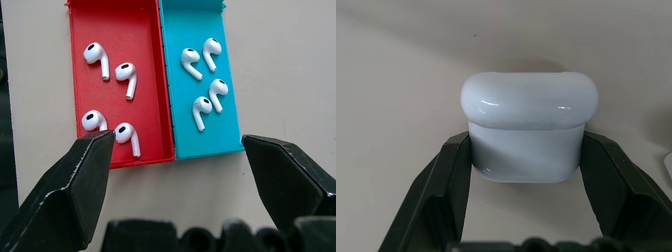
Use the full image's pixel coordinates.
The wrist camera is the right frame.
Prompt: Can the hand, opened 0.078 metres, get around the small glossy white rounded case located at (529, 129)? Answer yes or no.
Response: yes

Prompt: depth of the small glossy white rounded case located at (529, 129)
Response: about 7.9 centimetres

